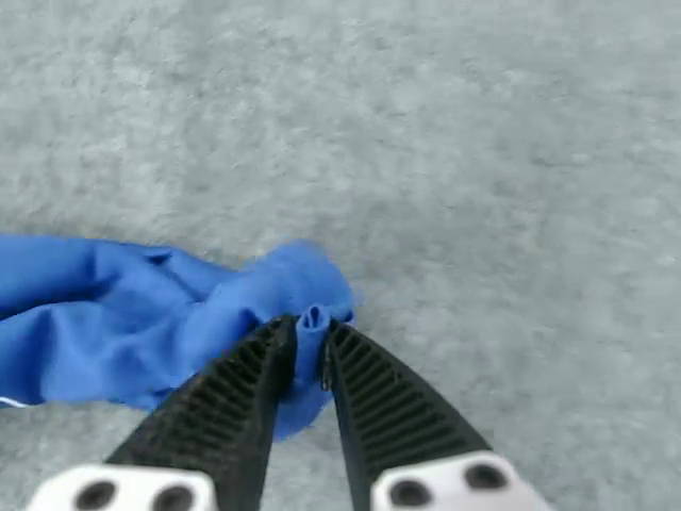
Less than 7 centimeters between the lens and the point at column 183, row 441? (Y/N) -> N
The point at column 119, row 171 or the point at column 653, row 70: which one is farther away from the camera? Tell me briefly. -> The point at column 653, row 70 is deeper.
From where the camera is, is the point at column 388, row 412 the more distant one compared to the point at column 553, row 79? (Y/N) -> N
Next, the distance between the point at column 605, row 481 and the point at column 553, row 79. Round it. Tell me briefly. -> It's about 22 centimeters.
please estimate depth for the point at column 605, row 481
Round it. Tell me briefly. -> The camera is 25 centimeters from the point at column 605, row 481.
how far away is the point at column 237, row 33 from the camera in this shot
Round it. Tell me briefly. -> Roughly 24 centimeters.
In the actual world, the point at column 183, row 441 is how far from the point at column 119, row 171? Round it. Tell me briefly. -> Roughly 17 centimeters in a straight line.
What is the distance between the point at column 653, row 70 and the point at column 388, row 412, measured point to point? Round it. Tell me briefly. -> 29 centimeters
